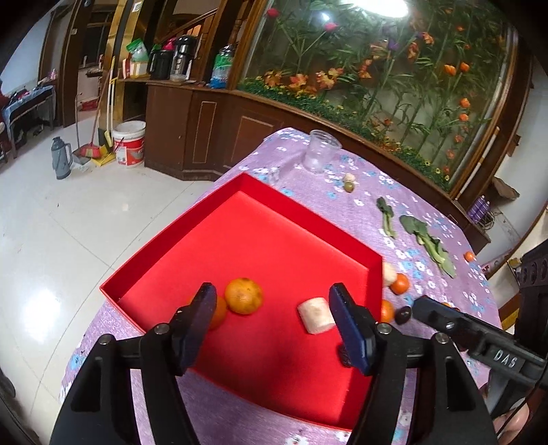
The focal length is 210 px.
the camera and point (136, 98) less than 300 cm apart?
yes

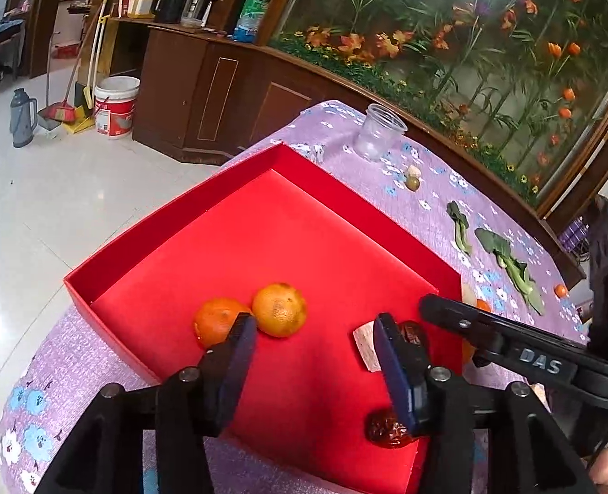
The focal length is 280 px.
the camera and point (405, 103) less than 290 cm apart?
yes

